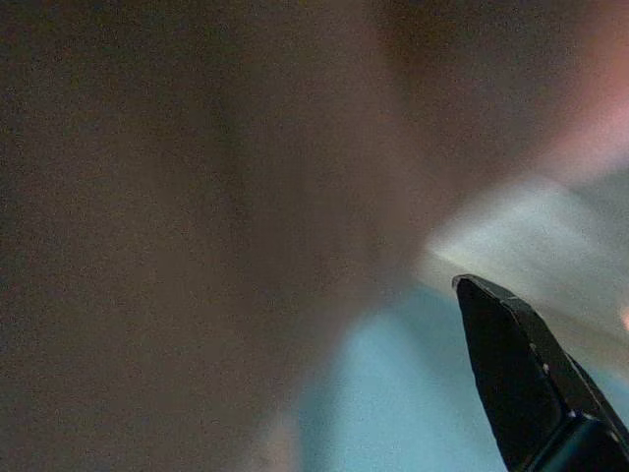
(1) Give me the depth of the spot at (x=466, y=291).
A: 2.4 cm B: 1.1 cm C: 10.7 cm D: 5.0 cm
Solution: C
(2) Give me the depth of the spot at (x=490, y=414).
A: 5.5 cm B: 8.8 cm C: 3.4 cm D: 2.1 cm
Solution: B
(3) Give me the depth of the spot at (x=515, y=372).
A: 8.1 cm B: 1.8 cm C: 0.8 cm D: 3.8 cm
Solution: A
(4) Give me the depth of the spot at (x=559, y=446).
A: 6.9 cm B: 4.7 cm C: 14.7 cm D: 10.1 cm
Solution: A
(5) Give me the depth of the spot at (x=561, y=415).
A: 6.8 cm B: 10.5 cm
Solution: A
